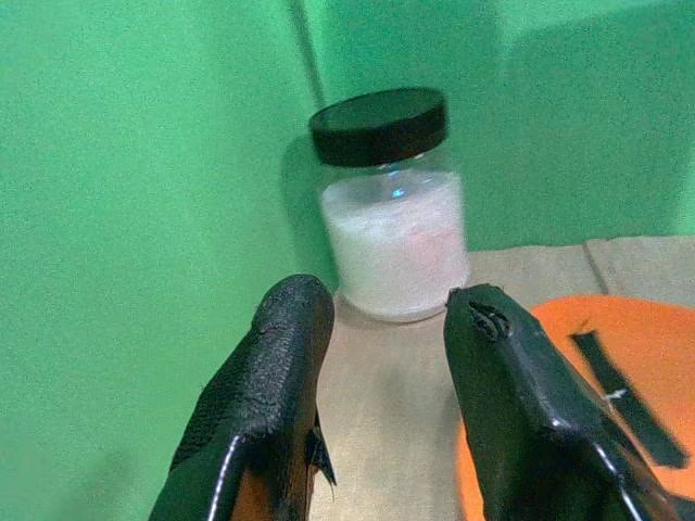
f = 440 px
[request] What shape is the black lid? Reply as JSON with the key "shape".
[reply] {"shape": "round"}
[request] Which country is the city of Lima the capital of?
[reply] Peru
[request] How far does pixel (306,162) lie from the point of view of this shot? Roughly is fine.
[reply] ~373 millimeters
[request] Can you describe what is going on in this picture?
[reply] Two dark gripper fingers reach towards a clear container with a black lid, partly filled with something white. It stands on a beige surface against a green backdrop. An orange object with a dark strip on it is at the lower right.
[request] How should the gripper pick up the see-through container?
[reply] Grip its sides gently and keep it upright.
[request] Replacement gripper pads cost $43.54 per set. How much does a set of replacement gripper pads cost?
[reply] $43.54
